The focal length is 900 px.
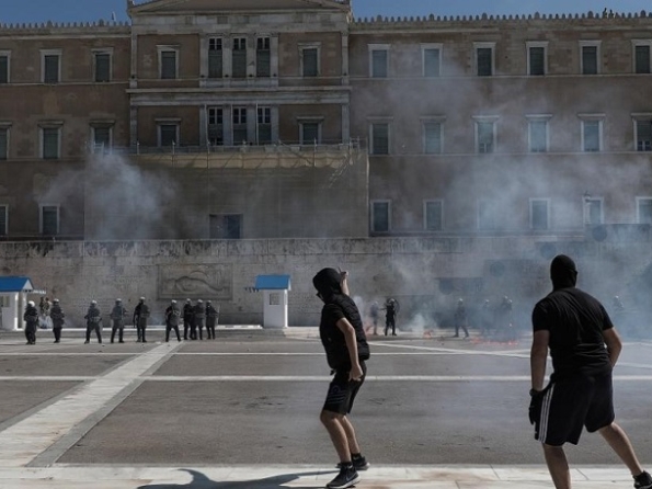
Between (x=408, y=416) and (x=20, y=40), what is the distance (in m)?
45.7

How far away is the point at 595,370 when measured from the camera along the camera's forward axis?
5.97 m

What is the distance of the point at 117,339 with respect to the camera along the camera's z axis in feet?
97.0

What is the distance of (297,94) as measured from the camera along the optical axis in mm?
49102

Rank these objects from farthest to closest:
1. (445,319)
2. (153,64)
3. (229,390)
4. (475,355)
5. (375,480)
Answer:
(153,64) > (445,319) > (475,355) > (229,390) > (375,480)

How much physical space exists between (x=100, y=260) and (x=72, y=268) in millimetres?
1226

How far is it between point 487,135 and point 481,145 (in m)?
0.62

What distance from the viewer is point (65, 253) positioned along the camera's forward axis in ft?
126

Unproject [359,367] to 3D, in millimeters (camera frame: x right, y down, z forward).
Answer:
(267, 971, 7090)

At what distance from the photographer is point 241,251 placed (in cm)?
3812

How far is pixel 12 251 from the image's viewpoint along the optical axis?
126ft

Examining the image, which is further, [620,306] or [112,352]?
[620,306]

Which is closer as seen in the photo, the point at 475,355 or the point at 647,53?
the point at 475,355

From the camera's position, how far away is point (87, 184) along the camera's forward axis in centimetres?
4698

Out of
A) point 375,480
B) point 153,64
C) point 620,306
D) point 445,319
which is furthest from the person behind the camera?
point 153,64

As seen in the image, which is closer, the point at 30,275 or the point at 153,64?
the point at 30,275

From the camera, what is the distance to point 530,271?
37640mm

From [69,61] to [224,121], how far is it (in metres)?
9.60

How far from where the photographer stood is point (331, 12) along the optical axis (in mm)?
49332

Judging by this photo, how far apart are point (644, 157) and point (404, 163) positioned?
13061mm

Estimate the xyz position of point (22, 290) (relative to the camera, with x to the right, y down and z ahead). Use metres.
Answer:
(-11.28, 1.69, 33.19)

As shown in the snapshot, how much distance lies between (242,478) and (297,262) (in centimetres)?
3099

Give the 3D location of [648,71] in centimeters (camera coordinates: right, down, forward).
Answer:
(1764, -945, 4969)
